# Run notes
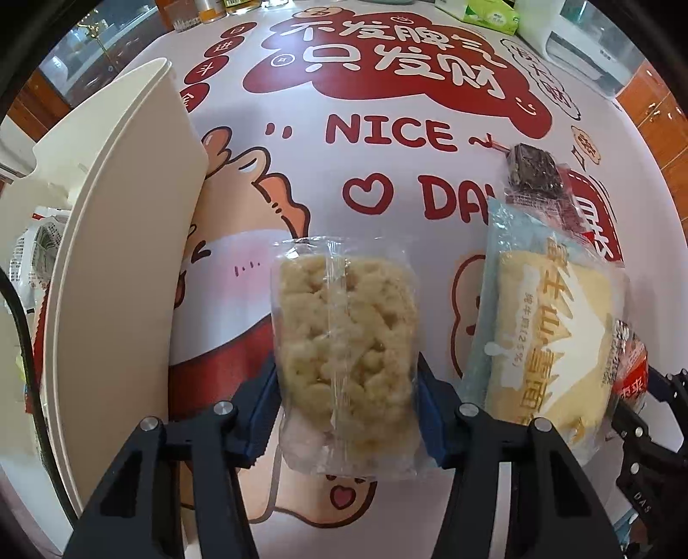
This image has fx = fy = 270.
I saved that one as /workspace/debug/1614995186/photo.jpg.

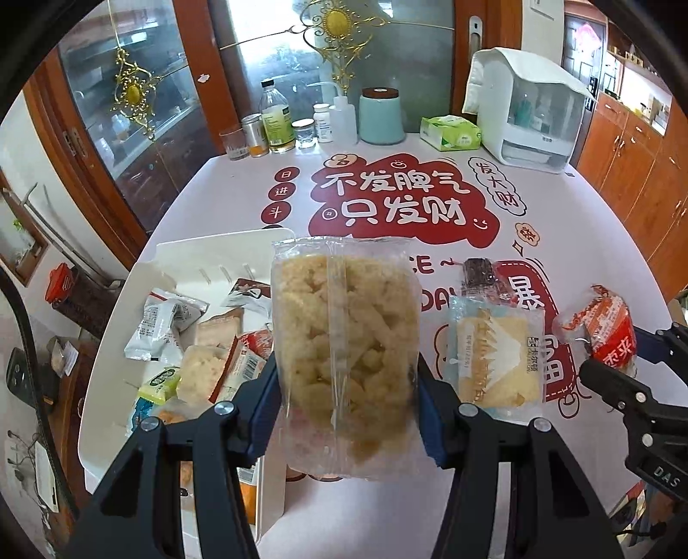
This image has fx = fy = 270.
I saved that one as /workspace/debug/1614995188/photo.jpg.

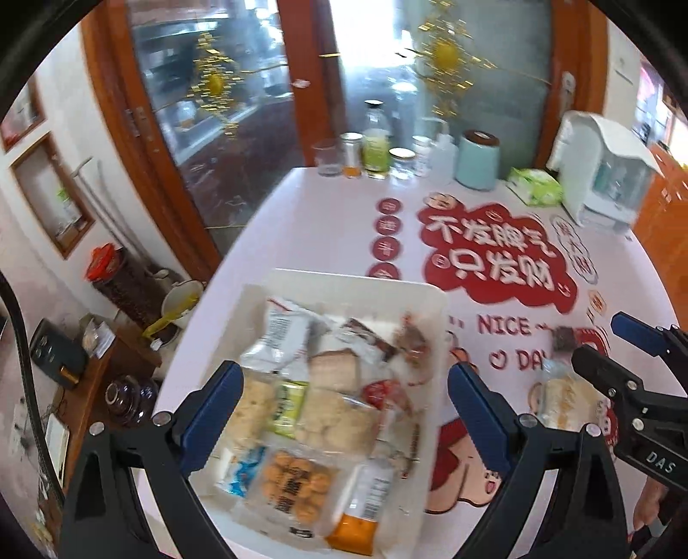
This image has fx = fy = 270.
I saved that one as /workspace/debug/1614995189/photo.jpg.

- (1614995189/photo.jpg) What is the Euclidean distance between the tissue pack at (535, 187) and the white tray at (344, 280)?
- 21 inches
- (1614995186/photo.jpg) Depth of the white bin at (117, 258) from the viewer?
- 3 inches
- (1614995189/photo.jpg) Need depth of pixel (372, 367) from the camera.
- 13 inches
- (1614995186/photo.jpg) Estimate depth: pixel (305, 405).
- 4 inches
